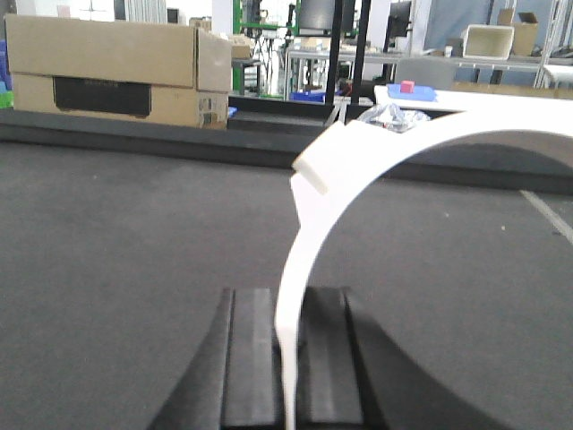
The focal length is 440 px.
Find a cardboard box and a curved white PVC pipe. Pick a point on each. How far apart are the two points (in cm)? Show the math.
Cardboard box: at (159, 54), depth: about 98.7 cm
Curved white PVC pipe: at (349, 156), depth: about 12.8 cm
Gap in the image plane: about 43.4 cm
Depth gap = 98.7 - 12.8 = 85.9 cm
Total distance = sqrt(gap in the image plane^2 + depth gap^2) = sqrt(43.4^2 + 85.9^2) = 96.2 cm
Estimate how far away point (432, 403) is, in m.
0.073
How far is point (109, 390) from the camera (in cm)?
41.6
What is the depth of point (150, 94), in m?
1.022
